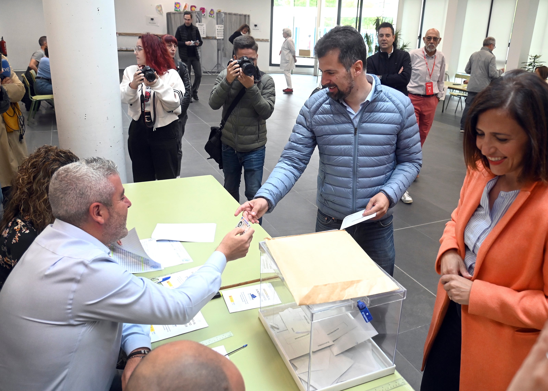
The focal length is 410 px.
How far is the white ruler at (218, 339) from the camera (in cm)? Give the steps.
Endpoints: (201, 344), (232, 333)
Physical size ≈ 11.5 cm
Size in pixels = √((232 - 201)² + (344 - 333)²) = 33 px
Distance = focal length × physical size / size in pixels = 410 × 11.5 / 33 = 142.9 cm
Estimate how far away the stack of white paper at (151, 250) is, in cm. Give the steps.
Endpoints: (113, 242), (184, 263)
Physical size ≈ 33.6 cm
Size in pixels = √((184 - 113)² + (263 - 242)²) = 74 px
Distance = focal length × physical size / size in pixels = 410 × 33.6 / 74 = 186.2 cm
